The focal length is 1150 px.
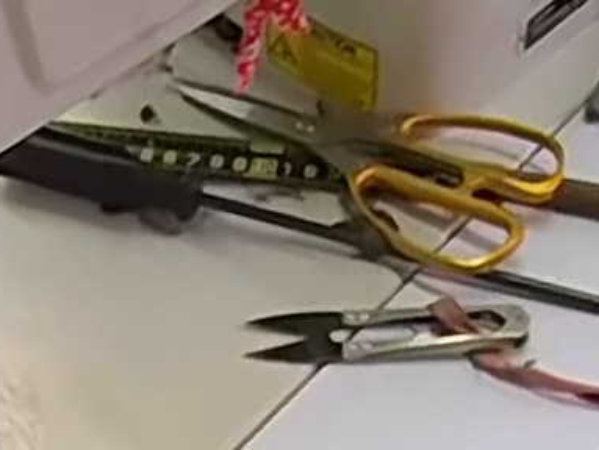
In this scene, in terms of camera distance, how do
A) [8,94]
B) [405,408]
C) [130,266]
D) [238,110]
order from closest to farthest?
[8,94], [405,408], [130,266], [238,110]

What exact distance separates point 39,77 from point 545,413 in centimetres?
20.9

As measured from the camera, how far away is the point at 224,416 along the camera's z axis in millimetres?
406

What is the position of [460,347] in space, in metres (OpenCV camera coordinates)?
(0.059, 0.045, 0.419)

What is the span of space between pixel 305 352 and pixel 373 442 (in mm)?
45

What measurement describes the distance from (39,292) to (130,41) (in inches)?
6.11

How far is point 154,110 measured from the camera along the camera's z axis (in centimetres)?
51.2

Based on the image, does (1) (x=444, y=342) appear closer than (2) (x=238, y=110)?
Yes

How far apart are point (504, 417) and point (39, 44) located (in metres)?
0.205

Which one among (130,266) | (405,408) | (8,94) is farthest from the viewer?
(130,266)

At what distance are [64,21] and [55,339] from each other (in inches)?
6.55

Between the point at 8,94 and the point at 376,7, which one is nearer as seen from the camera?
the point at 8,94

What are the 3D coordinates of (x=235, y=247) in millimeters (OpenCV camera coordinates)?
(-25, 9, 454)

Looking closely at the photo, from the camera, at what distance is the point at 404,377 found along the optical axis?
413mm

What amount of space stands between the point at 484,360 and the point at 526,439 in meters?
0.035

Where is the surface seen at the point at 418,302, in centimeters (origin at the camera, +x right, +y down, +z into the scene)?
(4.6, 3.0, 44.0)

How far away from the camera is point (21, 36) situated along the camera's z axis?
29.0cm

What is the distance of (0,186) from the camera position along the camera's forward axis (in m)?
0.482

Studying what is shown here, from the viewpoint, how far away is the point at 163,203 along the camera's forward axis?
1.537ft

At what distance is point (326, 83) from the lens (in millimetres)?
501

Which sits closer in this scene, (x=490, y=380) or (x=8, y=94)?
(x=8, y=94)

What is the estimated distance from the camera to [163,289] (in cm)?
44.3

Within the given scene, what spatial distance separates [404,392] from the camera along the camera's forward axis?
16.06 inches
